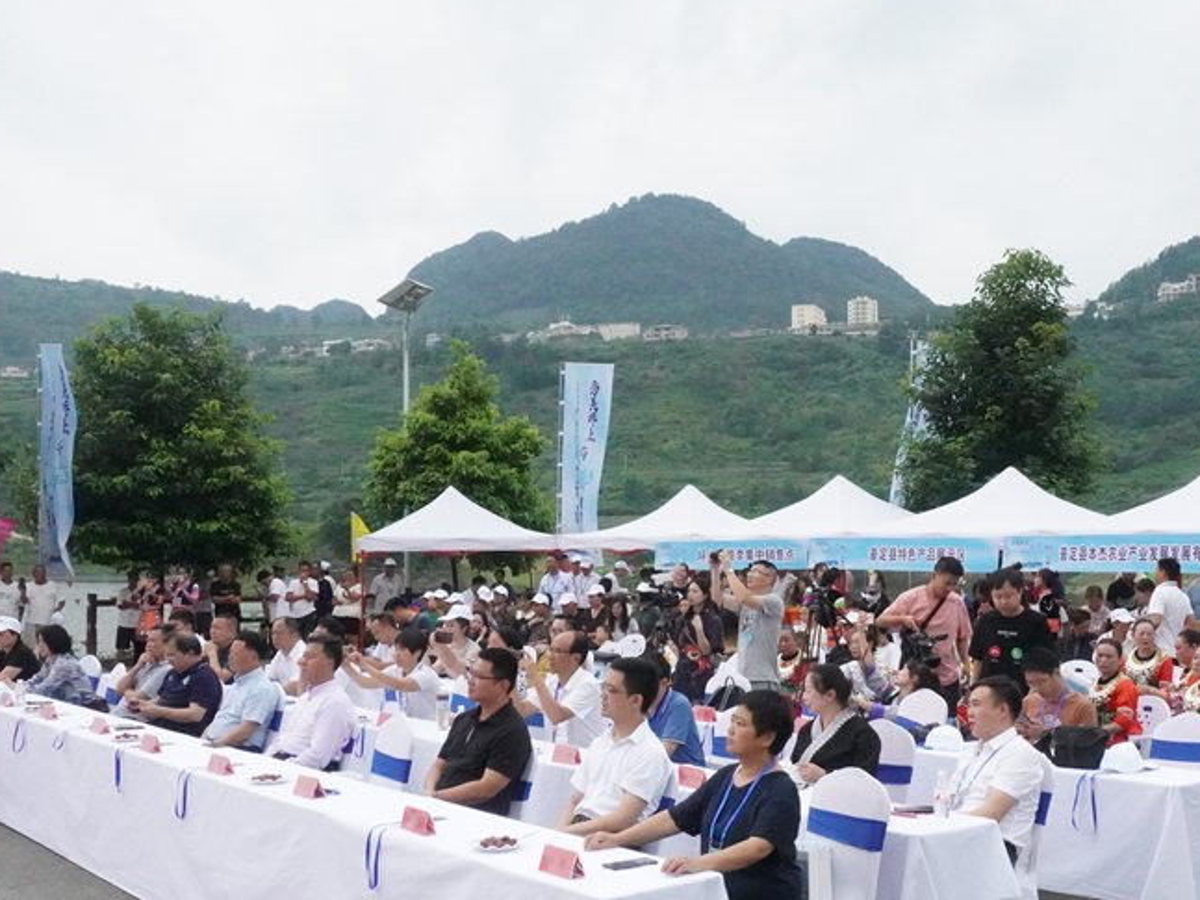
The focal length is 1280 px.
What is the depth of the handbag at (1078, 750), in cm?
575.0
